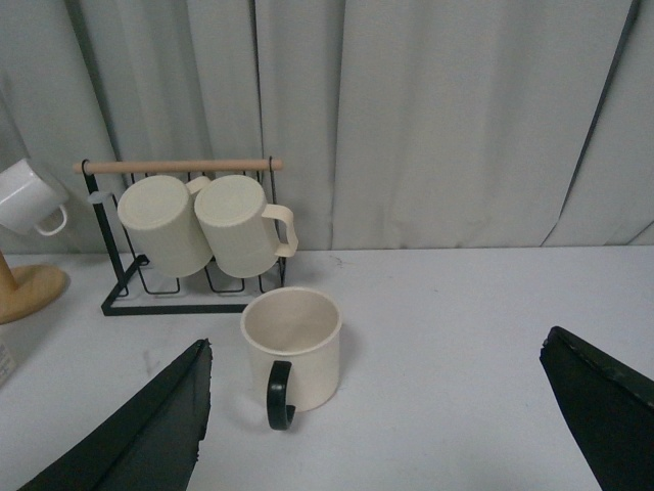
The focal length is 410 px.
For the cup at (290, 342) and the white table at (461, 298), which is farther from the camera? The white table.
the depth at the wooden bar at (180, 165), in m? 0.480 metres.
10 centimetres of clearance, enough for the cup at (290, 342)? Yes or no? Yes.
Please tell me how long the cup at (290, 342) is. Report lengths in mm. 120 millimetres.
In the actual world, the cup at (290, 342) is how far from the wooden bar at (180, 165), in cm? 24.4 centimetres.
